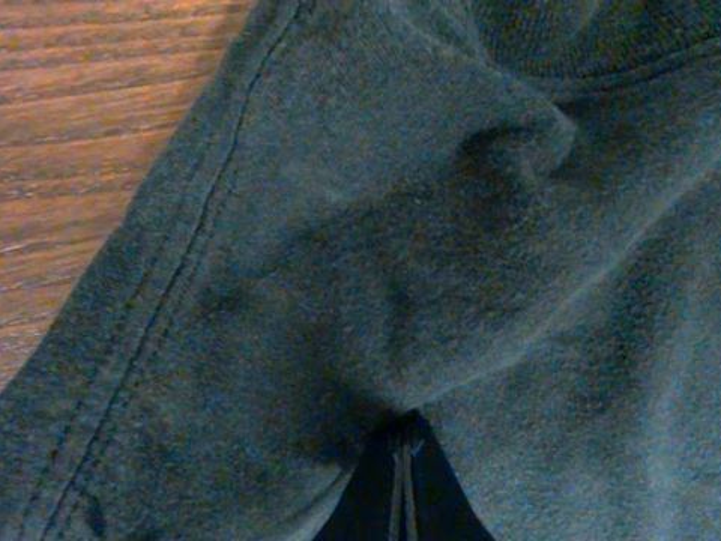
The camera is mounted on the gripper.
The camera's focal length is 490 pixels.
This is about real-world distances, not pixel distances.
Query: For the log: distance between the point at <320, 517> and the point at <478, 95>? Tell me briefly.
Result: Approximately 89 mm.
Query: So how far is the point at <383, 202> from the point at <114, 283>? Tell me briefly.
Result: Around 52 mm, point to point.
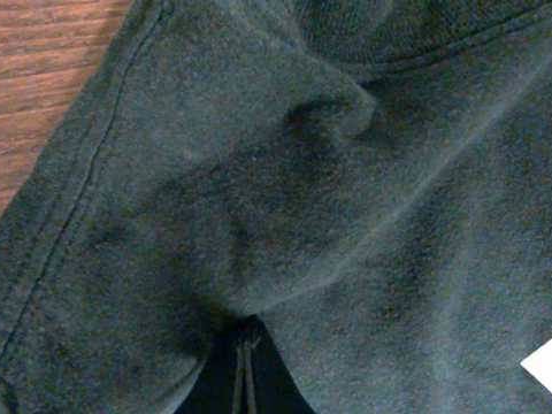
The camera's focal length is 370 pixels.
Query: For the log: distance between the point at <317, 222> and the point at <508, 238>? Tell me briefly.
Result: Approximately 62 mm.
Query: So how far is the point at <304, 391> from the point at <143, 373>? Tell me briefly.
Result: Around 44 mm, point to point.
